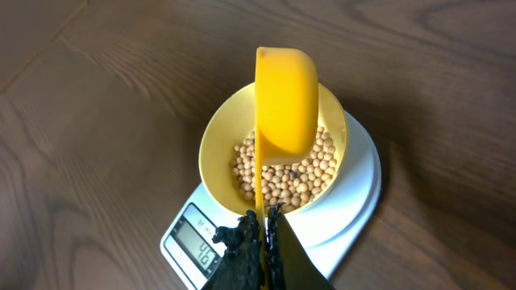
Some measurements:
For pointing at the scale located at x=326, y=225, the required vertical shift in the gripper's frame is down.
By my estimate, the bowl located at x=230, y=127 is 0.240 metres from the camera.
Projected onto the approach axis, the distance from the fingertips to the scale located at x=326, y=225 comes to 0.084 metres.
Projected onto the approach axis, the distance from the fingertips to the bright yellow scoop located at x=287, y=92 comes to 0.042 metres.
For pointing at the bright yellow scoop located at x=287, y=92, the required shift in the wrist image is up.
